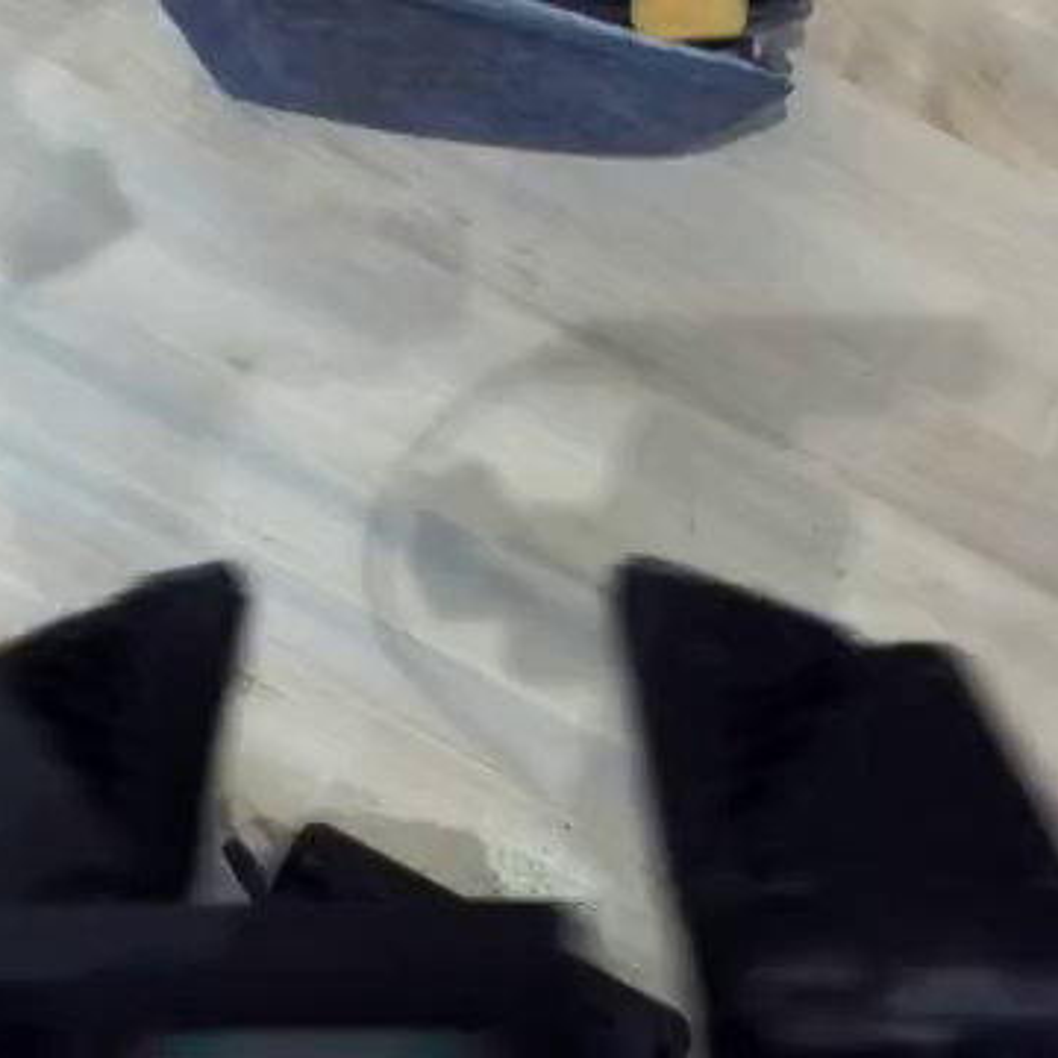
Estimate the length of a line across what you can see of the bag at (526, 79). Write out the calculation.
True span ≈ 21.7 cm
Edges: (213, 79), (792, 79)
Apparent span = 792 − 213 = 579 px
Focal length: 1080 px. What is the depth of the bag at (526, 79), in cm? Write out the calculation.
Depth = focal length × true span ÷ apparent span = 1080 × 21.7 ÷ 579 = 40.5 cm
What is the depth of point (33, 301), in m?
0.464
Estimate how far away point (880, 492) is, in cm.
44.3
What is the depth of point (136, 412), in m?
0.468
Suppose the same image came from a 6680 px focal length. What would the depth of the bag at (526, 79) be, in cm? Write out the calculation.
Depth = focal length × true span ÷ apparent span = 6680 × 21.7 ÷ 579 = 250.4 cm
